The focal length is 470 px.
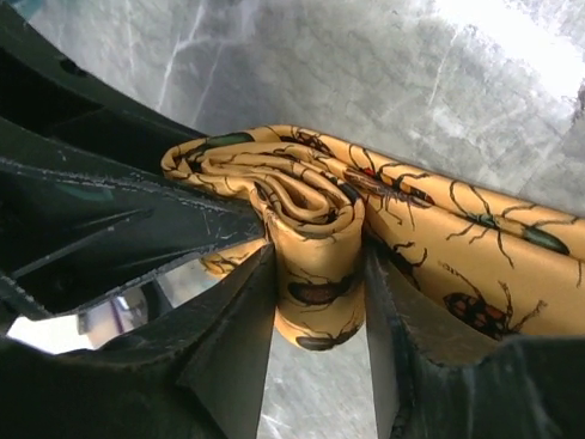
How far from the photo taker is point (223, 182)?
6.03 inches

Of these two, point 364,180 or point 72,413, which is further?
point 364,180

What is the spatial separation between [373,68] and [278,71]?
0.047m

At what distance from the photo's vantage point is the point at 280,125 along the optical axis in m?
0.164

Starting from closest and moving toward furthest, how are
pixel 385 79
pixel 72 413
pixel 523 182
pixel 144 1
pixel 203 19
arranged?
pixel 72 413 → pixel 523 182 → pixel 385 79 → pixel 203 19 → pixel 144 1

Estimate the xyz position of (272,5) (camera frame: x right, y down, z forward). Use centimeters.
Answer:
(-0.7, -7.2, 15.6)

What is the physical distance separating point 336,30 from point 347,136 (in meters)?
0.032

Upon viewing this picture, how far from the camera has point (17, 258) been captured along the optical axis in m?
0.158

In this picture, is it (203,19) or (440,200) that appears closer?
(440,200)

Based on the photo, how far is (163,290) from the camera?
1.260ft

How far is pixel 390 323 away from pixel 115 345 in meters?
0.048

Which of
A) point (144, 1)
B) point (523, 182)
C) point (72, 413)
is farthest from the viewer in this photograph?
point (144, 1)

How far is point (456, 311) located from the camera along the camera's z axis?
11.9 centimetres

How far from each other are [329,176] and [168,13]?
13.1 cm

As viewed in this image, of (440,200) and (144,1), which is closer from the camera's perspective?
(440,200)

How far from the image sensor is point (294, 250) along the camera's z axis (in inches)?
5.17

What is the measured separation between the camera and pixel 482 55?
0.101 meters

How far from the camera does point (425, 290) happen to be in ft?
0.410

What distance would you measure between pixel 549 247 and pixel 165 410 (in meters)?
0.083

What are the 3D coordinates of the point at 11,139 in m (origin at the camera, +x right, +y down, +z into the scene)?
(-0.079, -0.023, 0.139)

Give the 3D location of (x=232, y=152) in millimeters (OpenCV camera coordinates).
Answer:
(-20, -23, 159)

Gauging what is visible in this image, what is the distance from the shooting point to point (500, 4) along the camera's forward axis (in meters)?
0.094

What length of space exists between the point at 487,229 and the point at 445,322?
3.4 centimetres
